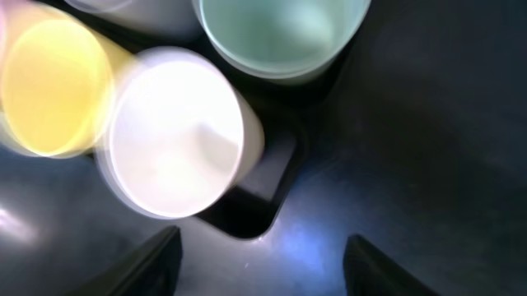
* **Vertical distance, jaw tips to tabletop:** 11.6 centimeters
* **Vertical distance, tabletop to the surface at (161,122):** 7.8 centimeters
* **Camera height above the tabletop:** 21.0 centimeters
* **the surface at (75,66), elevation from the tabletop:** 7.6 centimeters
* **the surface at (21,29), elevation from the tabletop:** 8.5 centimeters
